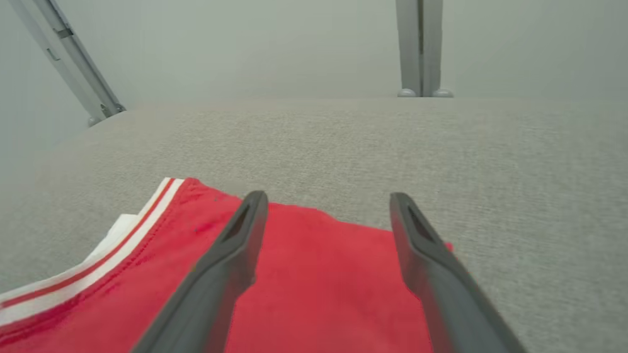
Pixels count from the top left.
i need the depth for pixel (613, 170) 0.202 m.
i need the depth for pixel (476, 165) 0.240 m.
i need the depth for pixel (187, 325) 0.066 m.
